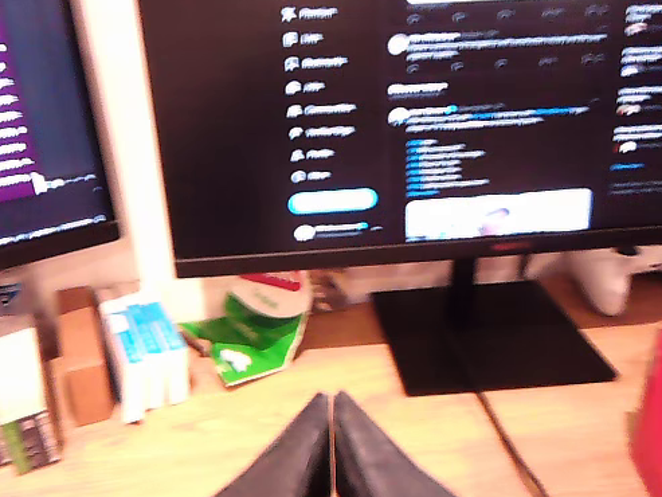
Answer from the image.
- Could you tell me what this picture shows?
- It shows a light wooden desk with screens displaying dark pages, a few small boxes, a crumpled green packet and a white game controller at the back, with dark gripper fingers in the foreground.
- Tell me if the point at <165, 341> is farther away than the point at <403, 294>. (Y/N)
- N
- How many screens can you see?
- There are two screens in view.
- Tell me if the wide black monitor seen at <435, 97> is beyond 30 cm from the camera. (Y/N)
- Y
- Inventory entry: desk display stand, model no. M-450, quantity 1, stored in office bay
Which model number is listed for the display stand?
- Model M-450
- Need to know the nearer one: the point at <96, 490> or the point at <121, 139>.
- the point at <96, 490>
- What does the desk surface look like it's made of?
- It looks like light-coloured wood or a wood-effect laminate.
